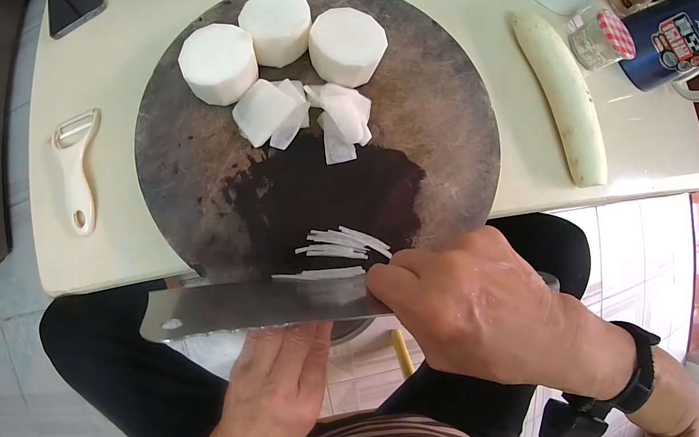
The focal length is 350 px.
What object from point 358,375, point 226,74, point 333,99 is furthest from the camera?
point 358,375

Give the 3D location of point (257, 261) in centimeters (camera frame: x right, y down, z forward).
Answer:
(-6.8, 3.1, 25.3)

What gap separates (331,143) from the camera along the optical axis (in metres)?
0.27

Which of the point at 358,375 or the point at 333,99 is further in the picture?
the point at 358,375

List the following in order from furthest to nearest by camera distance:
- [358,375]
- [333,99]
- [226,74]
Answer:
1. [358,375]
2. [333,99]
3. [226,74]

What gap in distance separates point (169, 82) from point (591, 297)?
1210 mm

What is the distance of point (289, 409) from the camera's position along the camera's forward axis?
20.0 cm

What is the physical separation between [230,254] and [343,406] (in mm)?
662

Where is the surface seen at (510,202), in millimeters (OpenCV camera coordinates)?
(174, -22, 350)

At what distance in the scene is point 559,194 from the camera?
14.24 inches

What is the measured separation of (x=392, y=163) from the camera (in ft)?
0.92

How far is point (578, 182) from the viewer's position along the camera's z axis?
1.112 ft

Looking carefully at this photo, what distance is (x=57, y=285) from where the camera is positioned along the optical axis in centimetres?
25.3

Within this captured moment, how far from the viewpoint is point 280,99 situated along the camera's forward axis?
0.818 ft

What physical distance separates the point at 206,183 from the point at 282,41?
0.406 ft

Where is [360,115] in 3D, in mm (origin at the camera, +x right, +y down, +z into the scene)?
(10, -80, 264)

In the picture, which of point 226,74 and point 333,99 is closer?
point 226,74

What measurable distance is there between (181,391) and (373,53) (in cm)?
37.3

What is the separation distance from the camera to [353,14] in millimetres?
242

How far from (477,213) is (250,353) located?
21.4 cm

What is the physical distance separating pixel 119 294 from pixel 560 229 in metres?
0.48

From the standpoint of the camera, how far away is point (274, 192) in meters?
0.26
